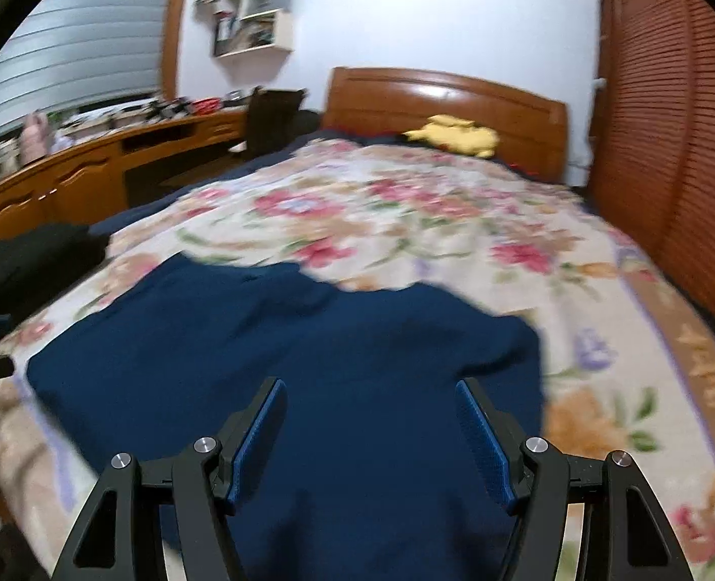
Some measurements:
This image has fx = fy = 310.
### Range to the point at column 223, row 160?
Depth: 1544 mm.

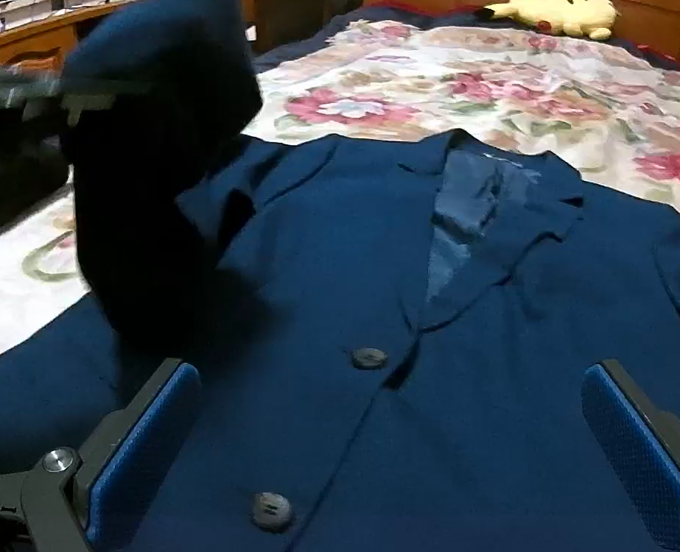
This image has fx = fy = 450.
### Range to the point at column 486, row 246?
Depth: 352 mm.

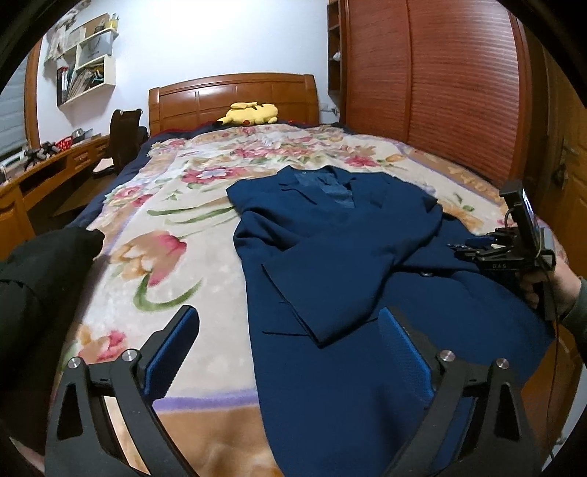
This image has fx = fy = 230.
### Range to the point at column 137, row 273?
Depth: 277 mm.

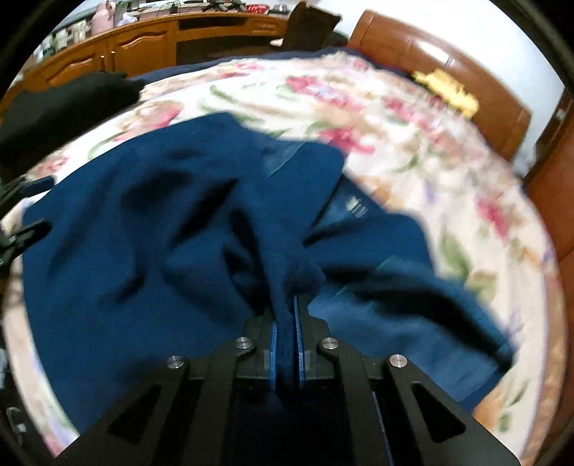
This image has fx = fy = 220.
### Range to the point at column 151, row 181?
Depth: 160 mm.

